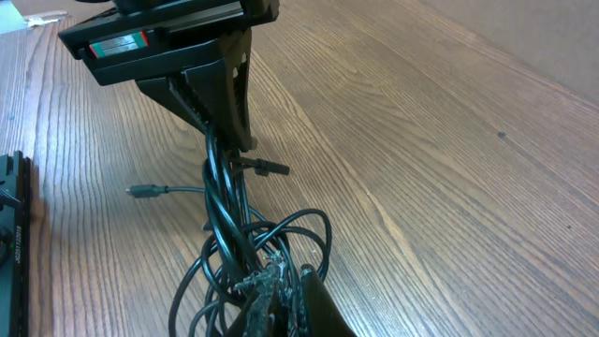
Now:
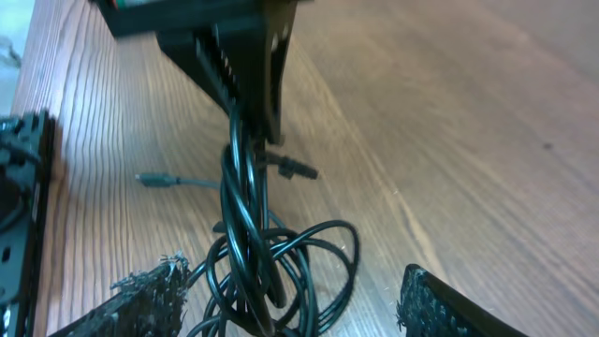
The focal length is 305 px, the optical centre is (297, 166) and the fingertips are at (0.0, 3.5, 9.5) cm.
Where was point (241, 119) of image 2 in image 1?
[215, 136]
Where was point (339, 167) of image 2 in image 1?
[313, 175]
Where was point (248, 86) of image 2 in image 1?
[217, 110]
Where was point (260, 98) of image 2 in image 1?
[229, 118]
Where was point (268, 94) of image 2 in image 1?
[235, 112]
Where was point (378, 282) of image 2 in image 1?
[359, 279]
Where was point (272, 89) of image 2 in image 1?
[239, 107]
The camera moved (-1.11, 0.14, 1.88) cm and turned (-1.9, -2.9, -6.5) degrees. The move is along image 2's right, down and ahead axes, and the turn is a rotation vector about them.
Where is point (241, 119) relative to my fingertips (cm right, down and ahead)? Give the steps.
In image 1: (215, 136)
Lens distortion: small
Without the rotation = (215, 136) rotated by (1.9, 2.9, 6.5) degrees = (235, 118)
Shift in x = 235 − 241 = -6 px, too small to triangulate
Depth by eye ≈ 15.6 cm
Right of the camera = (x − centre x) × depth ÷ focal length = (241 − 297) × 15.6 ÷ 305 = -2.9 cm
Down from the camera = (y − centre y) × depth ÷ focal length = (119 − 166) × 15.6 ÷ 305 = -2.4 cm
From the fingertips = (right, down, depth) − fingertips = (-2.9, -2.4, 15.6) − (0.0, 3.5, 9.5) = (-2.9, -5.9, 6.1) cm
If I closed now, would that point be between the fingertips? no
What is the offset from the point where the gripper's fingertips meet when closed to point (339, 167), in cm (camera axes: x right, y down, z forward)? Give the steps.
In image 1: (313, 175)
Lens distortion: small
Without the rotation = (313, 175) rotated by (1.9, 2.9, 6.5) degrees = (328, 168)
Shift in x = 328 − 339 = -11 px
Pixels from centre = 328 − 297 = 31 px
Depth = (focal length × move right − pixels from centre × move ahead) ÷ shift = (305 × (-1.11) − 31 × 1.88) ÷ (-11) = (-338.55 − 58.28) ÷ (-11) = -396.83 ÷ (-11) = 36.1 cm
Right of the camera = (x − centre x) × depth ÷ focal length = (339 − 297) × 36.1 ÷ 305 = 5.0 cm
Down from the camera = (y − centre y) × depth ÷ focal length = (167 − 166) × 36.1 ÷ 305 = 0.1 cm
From the fingertips = (right, down, depth) − fingertips = (5.0, 0.1, 36.1) − (0.0, 3.5, 9.5) = (5.0, -3.4, 26.6) cm
If I closed now, would that point be between the fingertips? no
